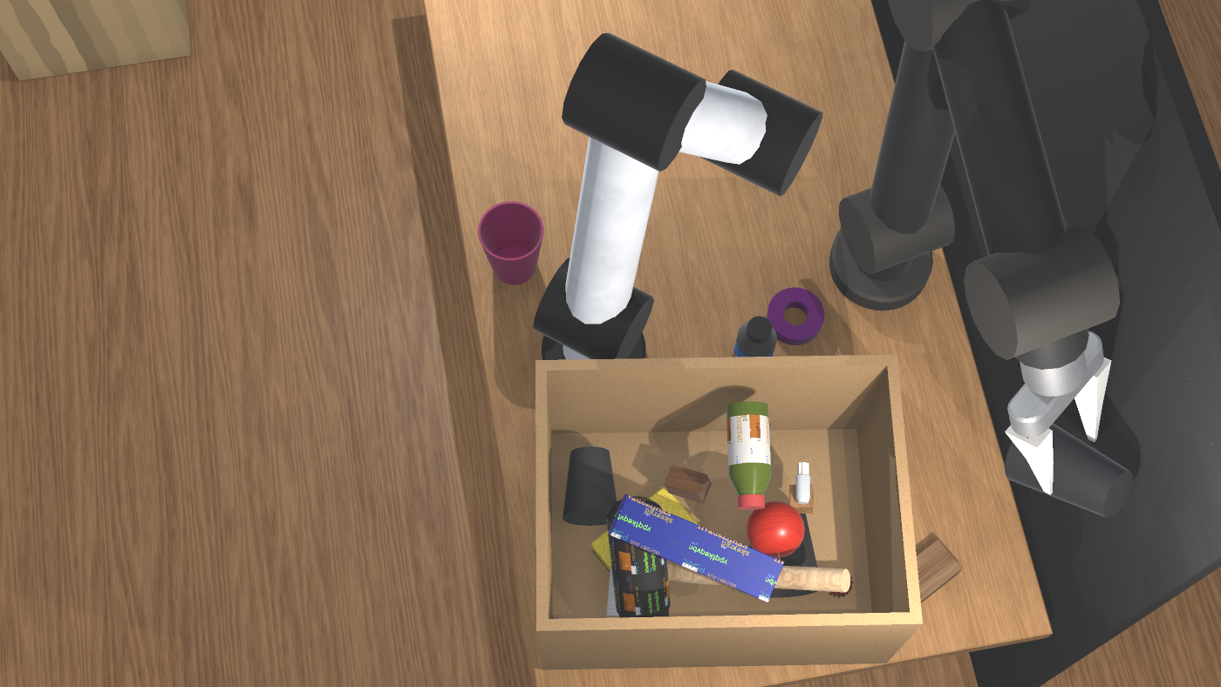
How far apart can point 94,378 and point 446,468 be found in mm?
612

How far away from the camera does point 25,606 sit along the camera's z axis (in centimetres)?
251.2

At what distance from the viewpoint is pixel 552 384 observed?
1.789 meters

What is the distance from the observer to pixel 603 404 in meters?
1.854

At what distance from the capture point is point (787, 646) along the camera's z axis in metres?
1.745

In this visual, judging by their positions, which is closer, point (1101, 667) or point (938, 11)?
point (938, 11)

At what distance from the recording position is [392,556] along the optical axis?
2549 millimetres

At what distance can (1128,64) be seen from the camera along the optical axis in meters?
1.570

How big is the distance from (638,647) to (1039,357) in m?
0.542

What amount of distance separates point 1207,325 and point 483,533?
135.6 cm

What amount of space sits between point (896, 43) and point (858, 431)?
693mm

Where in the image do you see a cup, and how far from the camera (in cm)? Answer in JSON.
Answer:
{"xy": [511, 240], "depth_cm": 203.2}

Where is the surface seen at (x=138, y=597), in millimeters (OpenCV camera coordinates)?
(-748, 402, 2519)

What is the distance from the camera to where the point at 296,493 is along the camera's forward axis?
2.586 meters

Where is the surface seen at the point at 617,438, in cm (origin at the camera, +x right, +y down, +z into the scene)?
(0.9, 11.6, 194.9)

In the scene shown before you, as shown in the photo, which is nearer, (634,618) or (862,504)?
(634,618)

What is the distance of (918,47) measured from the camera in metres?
1.541

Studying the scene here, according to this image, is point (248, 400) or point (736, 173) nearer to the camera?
point (736, 173)
